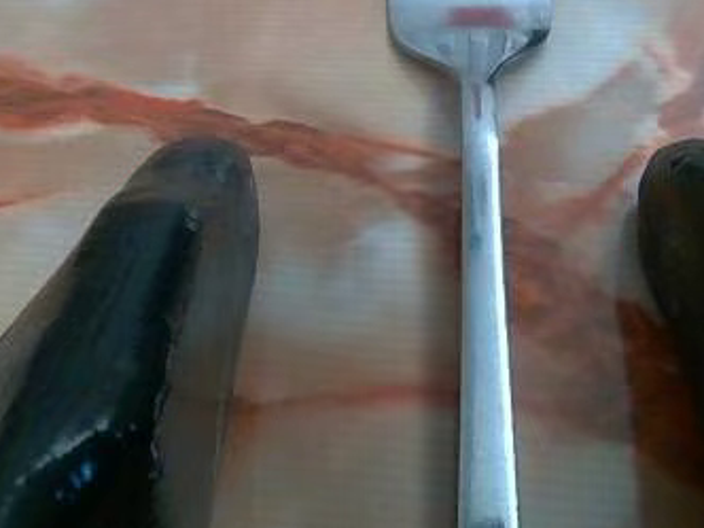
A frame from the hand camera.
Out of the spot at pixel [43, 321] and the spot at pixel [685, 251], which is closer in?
the spot at pixel [43, 321]
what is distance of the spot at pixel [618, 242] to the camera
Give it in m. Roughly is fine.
0.10 m
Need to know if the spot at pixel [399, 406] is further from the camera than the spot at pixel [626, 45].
no
